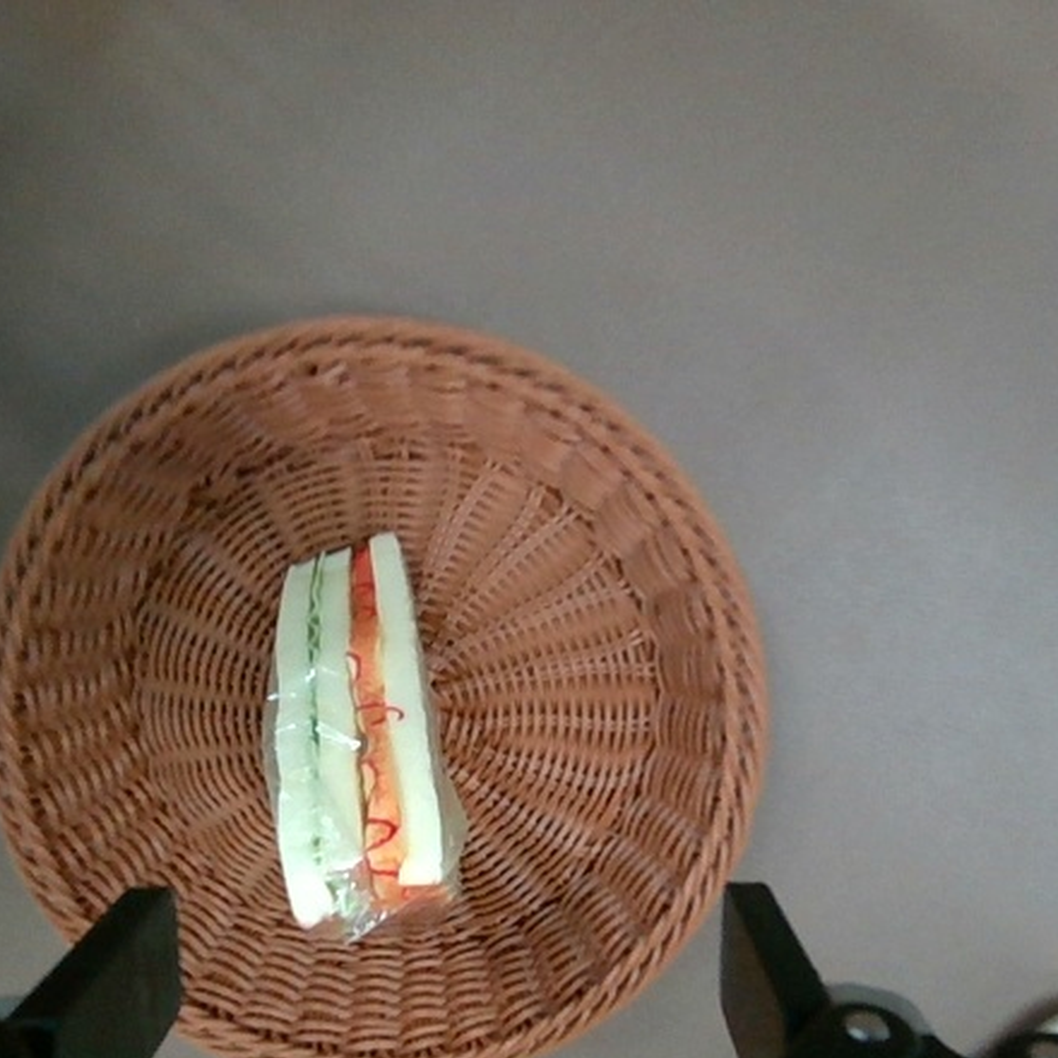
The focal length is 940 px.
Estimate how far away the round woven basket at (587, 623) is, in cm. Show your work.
Actual size ~ 29.0 cm
Edge pixels: (72, 449), (677, 948)
Apparent size = sqrt((677 - 72)**2 + (948 - 449)**2) = 784 px
Distance = focal length * actual size / apparent size = 940 * 29.0 / 784 = 34.8 cm
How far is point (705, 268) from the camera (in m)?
0.381
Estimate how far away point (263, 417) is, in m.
0.355
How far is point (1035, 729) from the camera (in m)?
0.400
